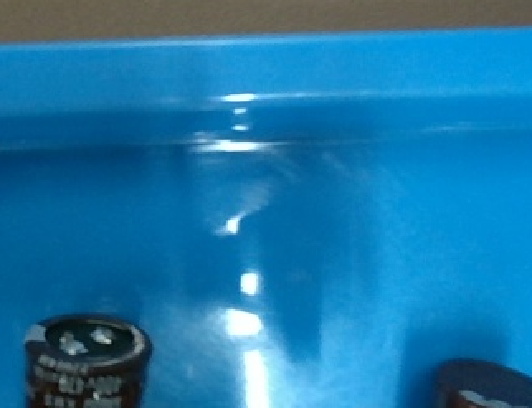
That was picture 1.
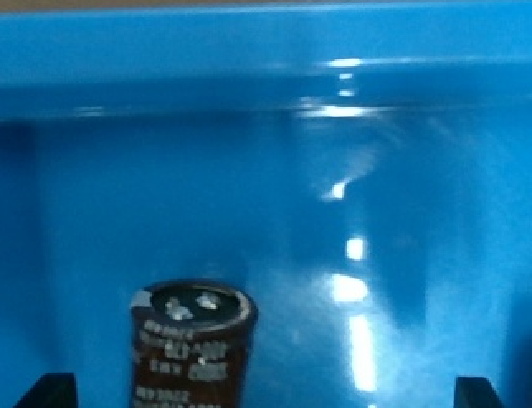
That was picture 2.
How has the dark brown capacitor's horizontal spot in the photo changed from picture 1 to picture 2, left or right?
right
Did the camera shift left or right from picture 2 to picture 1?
right
